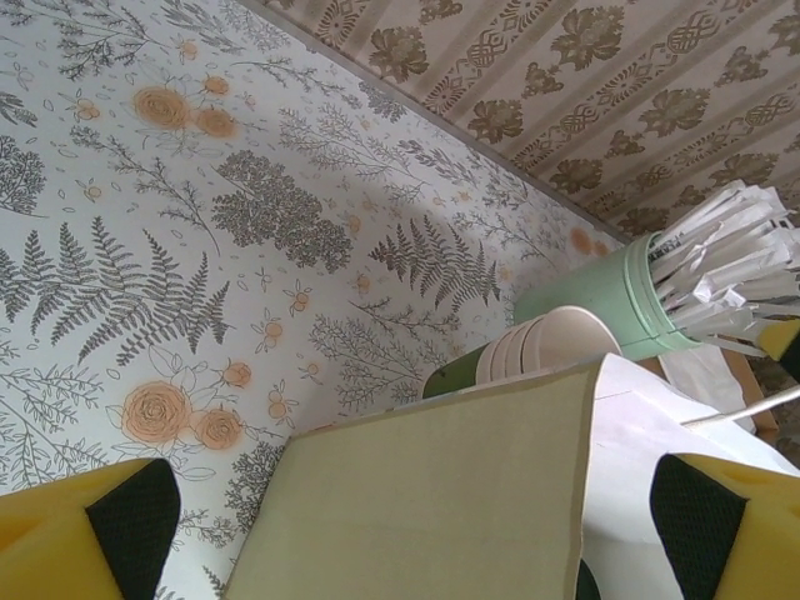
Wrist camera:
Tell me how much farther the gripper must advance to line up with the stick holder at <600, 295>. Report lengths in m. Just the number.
0.325

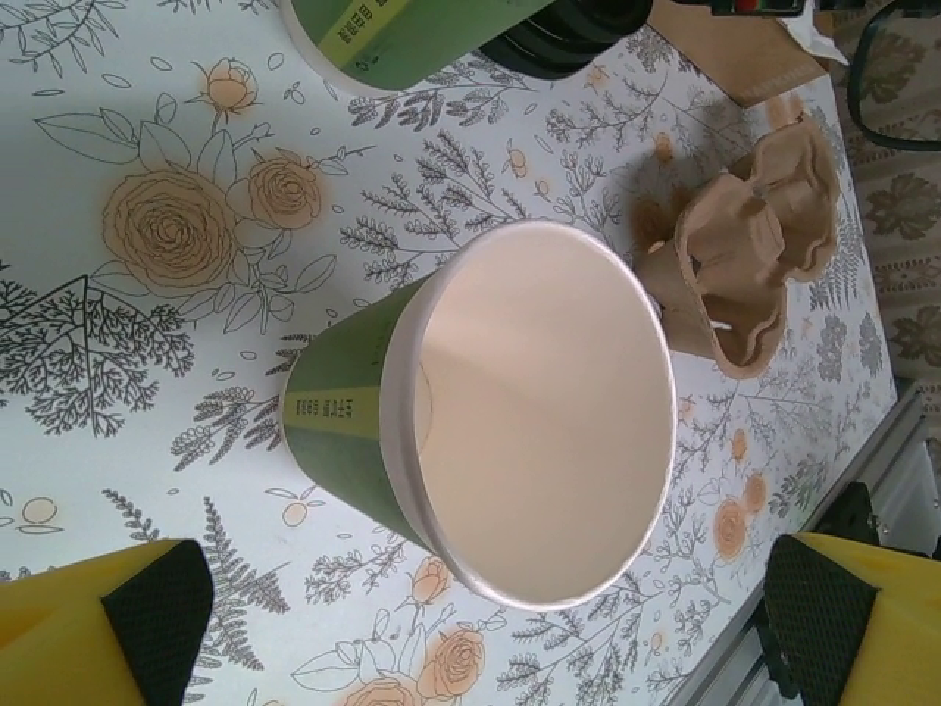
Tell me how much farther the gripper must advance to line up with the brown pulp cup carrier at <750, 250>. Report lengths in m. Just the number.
0.265

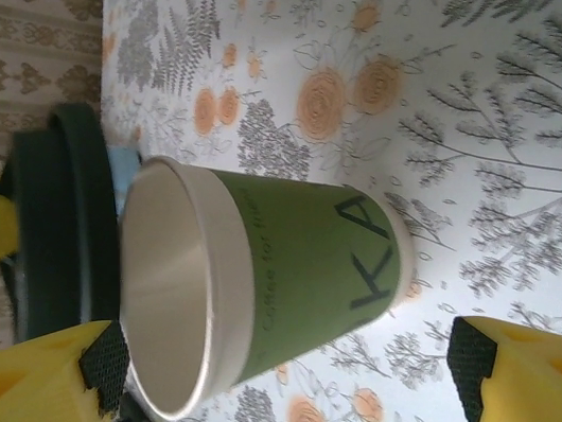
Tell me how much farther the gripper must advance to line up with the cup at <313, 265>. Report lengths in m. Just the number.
0.046

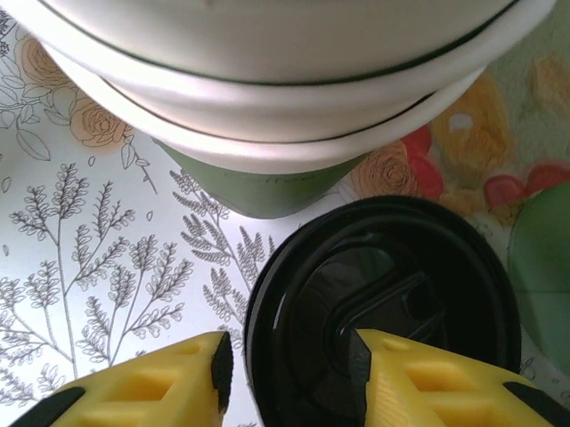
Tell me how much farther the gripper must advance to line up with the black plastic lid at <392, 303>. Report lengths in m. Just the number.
0.028

